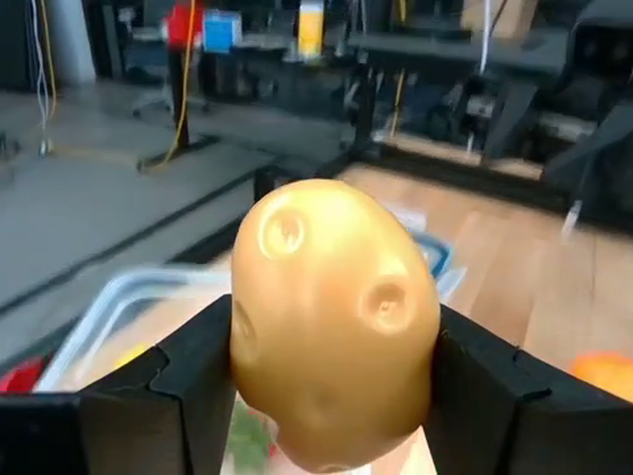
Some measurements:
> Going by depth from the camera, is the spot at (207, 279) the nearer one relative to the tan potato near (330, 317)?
No.
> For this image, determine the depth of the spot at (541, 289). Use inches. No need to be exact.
17
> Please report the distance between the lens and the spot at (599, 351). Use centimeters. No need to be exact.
36
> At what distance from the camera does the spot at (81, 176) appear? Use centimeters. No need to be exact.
257
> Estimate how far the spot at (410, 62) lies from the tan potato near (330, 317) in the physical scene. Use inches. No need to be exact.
39
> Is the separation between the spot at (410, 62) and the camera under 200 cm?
Yes.
